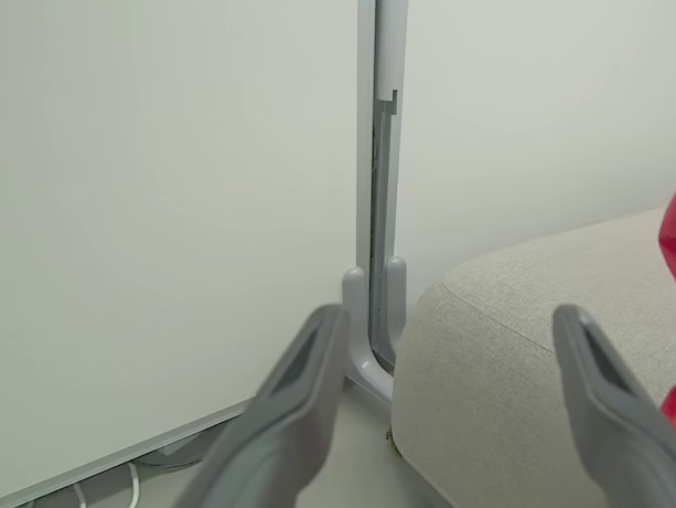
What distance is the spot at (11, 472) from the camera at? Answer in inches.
26.5 inches
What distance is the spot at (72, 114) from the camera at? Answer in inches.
23.4 inches
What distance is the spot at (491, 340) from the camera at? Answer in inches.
19.2 inches
